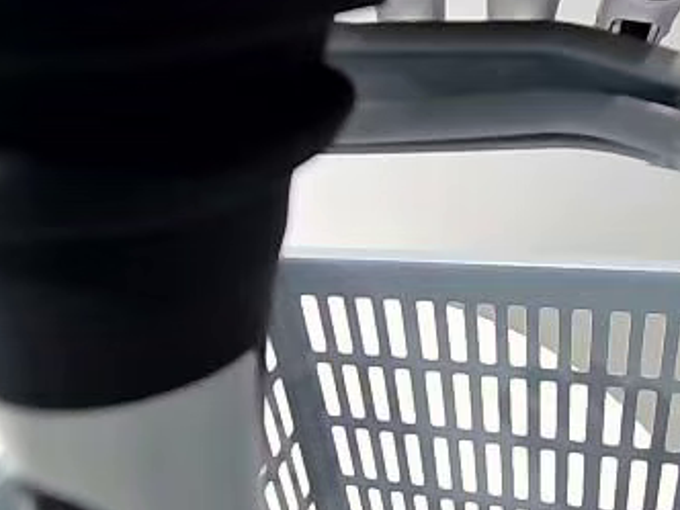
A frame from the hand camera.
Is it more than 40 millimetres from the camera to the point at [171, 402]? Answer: yes
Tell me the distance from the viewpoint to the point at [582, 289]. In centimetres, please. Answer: roughly 27.0 centimetres
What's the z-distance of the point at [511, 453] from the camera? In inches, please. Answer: roughly 12.8 inches
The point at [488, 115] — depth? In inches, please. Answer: roughly 3.5 inches
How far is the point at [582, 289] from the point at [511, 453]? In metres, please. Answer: roughly 0.108 metres
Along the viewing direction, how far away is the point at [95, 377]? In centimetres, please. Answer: roughly 6.4 centimetres
